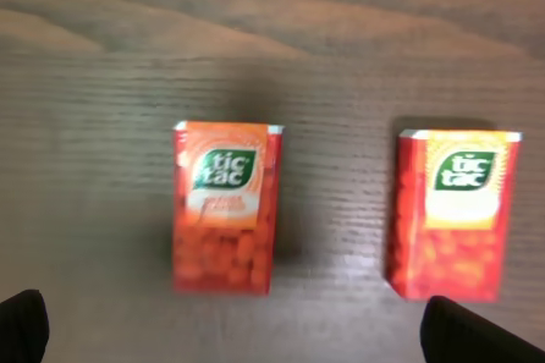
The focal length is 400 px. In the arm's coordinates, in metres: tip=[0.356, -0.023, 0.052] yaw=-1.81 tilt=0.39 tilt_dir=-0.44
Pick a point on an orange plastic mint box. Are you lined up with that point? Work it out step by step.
Orange plastic mint box: at (227, 153)
Spot straight below the gripper: (225, 261)
Offset right in the picture ≈ 0.001 m
Offset up in the picture ≈ 0.038 m
Picture right, in the arm's axes = (cos(yaw), sin(yaw)) = (cos(-1.81), sin(-1.81)) = (-0.237, -0.972)
Picture up, in the arm's axes = (-sin(yaw), cos(yaw)) = (0.972, -0.237)
Move = offset right × picture right + offset up × picture up = 0.001 × (-0.237, -0.972) + 0.038 × (0.972, -0.237) = (0.037, -0.010) m
Target = tip + move = (0.356, -0.023) + (0.037, -0.010) = (0.393, -0.033) m
Distance to move = √(0.037² + (-0.010)²) = 0.038 m
Lined up (within 0.02 m)? 0.038 ≥ 0.02, so no
